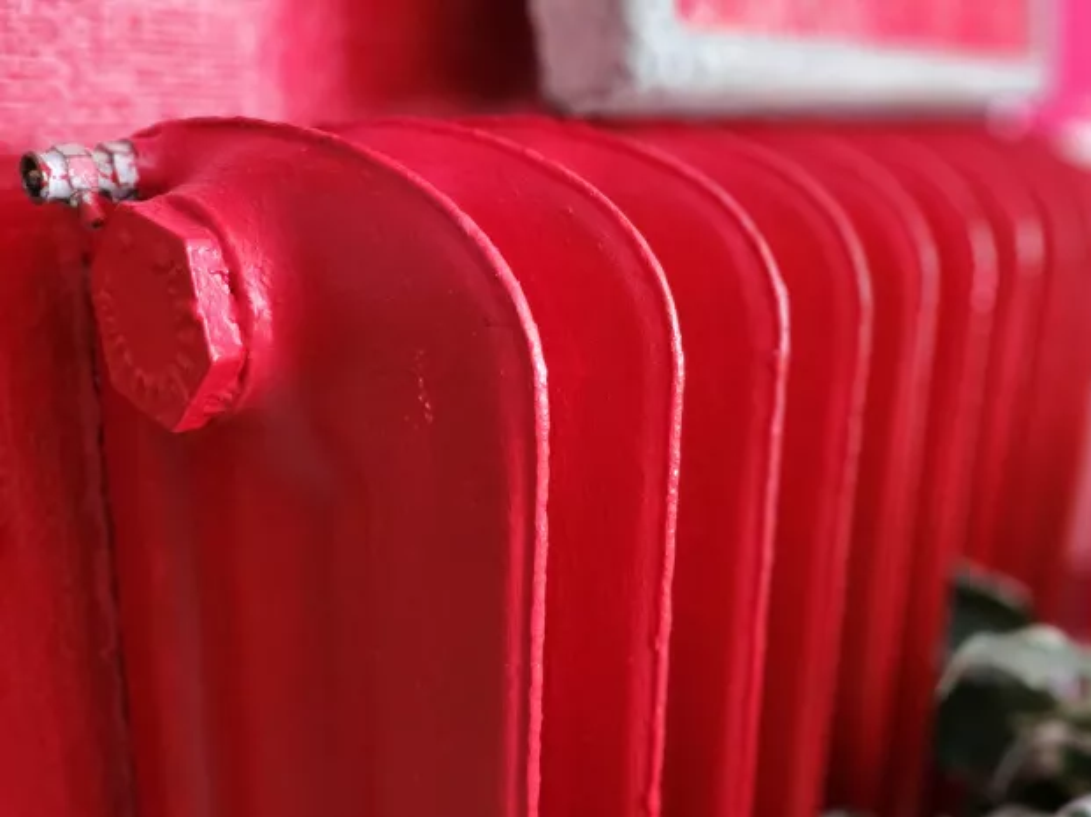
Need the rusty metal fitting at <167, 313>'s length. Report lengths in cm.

5.1

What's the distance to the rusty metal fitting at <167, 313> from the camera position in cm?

39.4

